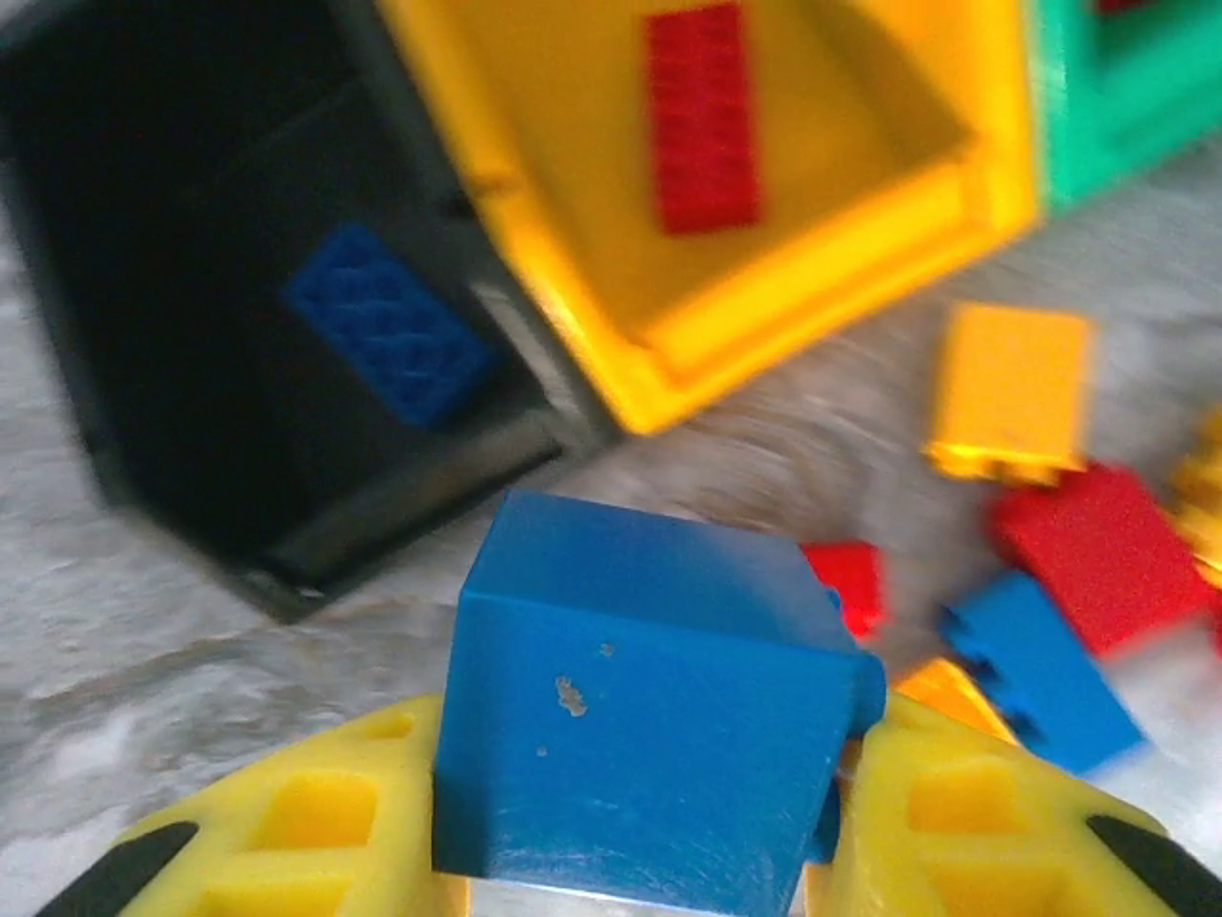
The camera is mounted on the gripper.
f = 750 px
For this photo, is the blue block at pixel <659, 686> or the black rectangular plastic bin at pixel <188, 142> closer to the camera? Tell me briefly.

The blue block is nearer.

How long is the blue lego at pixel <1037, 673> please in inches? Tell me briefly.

Maybe 1.9 inches.

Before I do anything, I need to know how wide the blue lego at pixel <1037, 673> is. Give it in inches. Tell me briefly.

The blue lego at pixel <1037, 673>: about 1.0 inches.

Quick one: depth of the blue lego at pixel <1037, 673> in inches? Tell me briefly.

Close to 7.2 inches.

